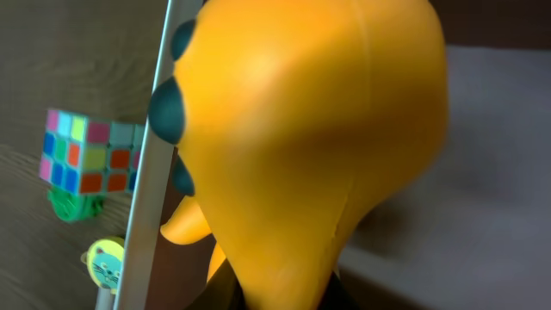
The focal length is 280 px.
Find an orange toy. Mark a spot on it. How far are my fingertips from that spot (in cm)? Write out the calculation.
Where the fingertips would meet: pixel (272, 256), depth: about 9.5 cm
Orange toy: pixel (299, 108), depth: about 5.0 cm
Ahead = object depth - fingertip depth = 5.0 - 9.5 = -4.5 cm
Right of the fingertips: about 0.5 cm
Down from the fingertips: about -4.3 cm
Straight-line distance = sqrt(ahead^2 + right^2 + down^2) = sqrt((-4.5)^2 + 0.5^2 + (-4.3)^2) = 6.2 cm
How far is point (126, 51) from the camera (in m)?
0.262
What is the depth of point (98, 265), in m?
0.243
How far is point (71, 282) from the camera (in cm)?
29.6
